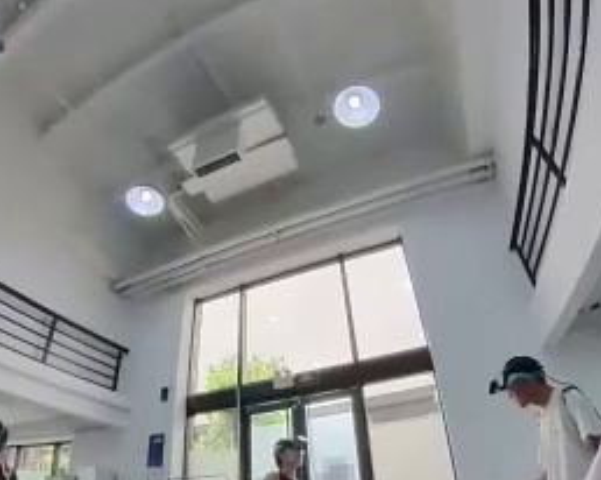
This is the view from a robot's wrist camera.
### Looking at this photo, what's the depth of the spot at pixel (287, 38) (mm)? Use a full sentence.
The spot at pixel (287, 38) sits 4262 millimetres from the camera.

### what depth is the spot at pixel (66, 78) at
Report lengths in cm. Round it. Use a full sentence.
The spot at pixel (66, 78) lies at roughly 438 centimetres from the camera.

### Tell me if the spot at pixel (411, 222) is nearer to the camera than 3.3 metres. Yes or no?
no

